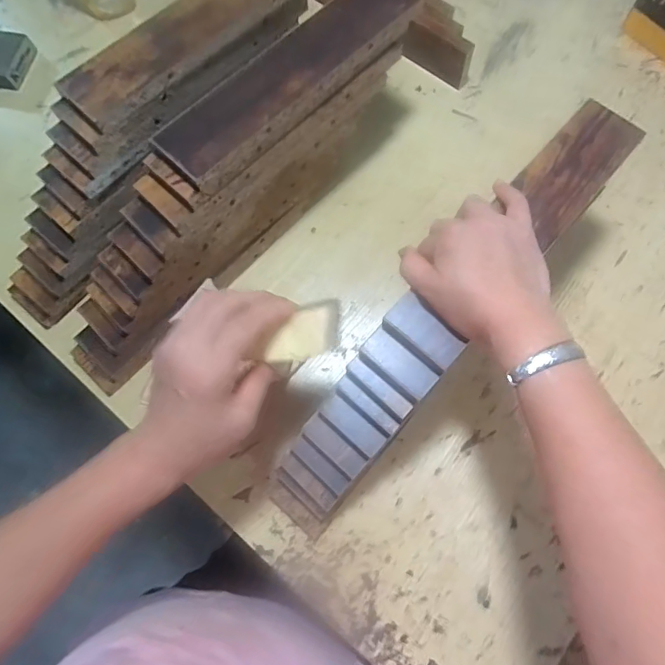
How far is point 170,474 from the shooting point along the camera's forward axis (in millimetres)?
329

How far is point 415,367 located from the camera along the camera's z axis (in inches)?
14.45

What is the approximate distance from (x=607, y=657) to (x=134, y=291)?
427mm

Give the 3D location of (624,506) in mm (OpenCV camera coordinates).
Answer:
(150, 89, 246)

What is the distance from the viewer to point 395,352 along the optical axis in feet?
1.221

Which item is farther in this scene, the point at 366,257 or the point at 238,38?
the point at 366,257

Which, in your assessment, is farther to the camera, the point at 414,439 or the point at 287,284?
the point at 287,284

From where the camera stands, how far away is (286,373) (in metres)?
0.508

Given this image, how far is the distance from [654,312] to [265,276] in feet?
1.403

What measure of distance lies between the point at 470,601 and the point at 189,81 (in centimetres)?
54.1

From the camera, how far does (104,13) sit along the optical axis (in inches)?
25.99

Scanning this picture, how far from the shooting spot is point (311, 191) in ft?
1.766

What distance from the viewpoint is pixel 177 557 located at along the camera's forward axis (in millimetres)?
1258

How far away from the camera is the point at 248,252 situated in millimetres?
534

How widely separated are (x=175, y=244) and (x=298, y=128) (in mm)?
152

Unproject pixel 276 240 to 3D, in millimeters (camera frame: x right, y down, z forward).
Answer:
(-63, -105, 558)

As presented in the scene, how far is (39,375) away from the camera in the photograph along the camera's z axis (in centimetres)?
154.1

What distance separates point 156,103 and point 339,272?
242 millimetres

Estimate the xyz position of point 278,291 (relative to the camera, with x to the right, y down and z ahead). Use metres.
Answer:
(-0.058, -0.045, 0.541)

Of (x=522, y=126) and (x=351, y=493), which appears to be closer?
(x=351, y=493)

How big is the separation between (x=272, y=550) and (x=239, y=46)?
48.3 cm

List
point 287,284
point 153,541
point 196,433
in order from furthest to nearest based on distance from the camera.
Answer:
point 153,541 → point 287,284 → point 196,433

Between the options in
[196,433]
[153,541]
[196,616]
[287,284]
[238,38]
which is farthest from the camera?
[153,541]
